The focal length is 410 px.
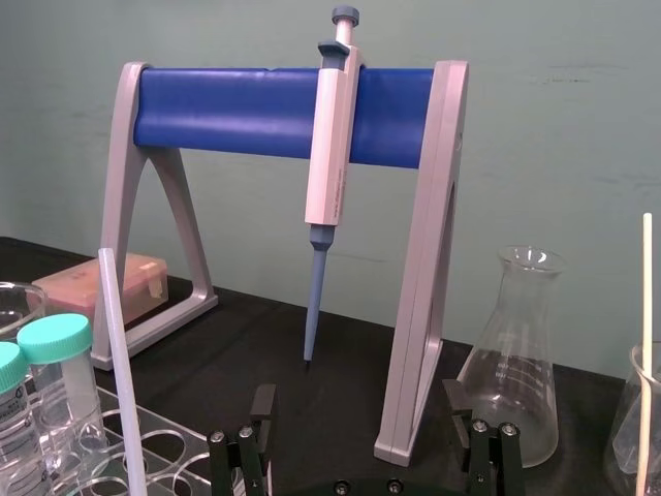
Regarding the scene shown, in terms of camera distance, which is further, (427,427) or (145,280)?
(145,280)

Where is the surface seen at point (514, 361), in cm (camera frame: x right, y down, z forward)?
(12.4, 7.3, 27.8)

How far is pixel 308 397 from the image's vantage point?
1.186ft

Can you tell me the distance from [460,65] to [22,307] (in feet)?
1.123

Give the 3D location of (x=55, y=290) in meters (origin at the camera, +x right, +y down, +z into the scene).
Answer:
(-0.295, 0.038, 0.425)

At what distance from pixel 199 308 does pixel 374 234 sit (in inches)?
14.27

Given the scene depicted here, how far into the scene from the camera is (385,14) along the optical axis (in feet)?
2.047

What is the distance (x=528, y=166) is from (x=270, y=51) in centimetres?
47.9

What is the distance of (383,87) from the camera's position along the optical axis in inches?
11.12

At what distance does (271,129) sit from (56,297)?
0.984ft

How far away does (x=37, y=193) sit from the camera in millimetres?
1142

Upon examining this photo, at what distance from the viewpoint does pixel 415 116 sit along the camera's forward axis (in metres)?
0.276

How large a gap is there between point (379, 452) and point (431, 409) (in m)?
0.073

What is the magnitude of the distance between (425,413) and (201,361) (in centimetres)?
22.1

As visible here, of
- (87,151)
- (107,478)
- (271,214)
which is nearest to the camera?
(107,478)

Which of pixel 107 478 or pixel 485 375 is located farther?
pixel 485 375

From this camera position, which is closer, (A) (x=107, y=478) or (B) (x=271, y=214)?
(A) (x=107, y=478)

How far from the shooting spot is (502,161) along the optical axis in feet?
2.025

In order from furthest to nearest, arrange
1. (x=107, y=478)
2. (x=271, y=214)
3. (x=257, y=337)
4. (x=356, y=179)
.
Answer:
1. (x=271, y=214)
2. (x=356, y=179)
3. (x=257, y=337)
4. (x=107, y=478)

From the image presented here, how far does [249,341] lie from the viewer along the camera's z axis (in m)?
0.442

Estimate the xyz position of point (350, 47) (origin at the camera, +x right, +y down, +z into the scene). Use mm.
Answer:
(11, -136, 266)

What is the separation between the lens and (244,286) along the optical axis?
918 millimetres

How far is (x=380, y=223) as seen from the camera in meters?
0.731
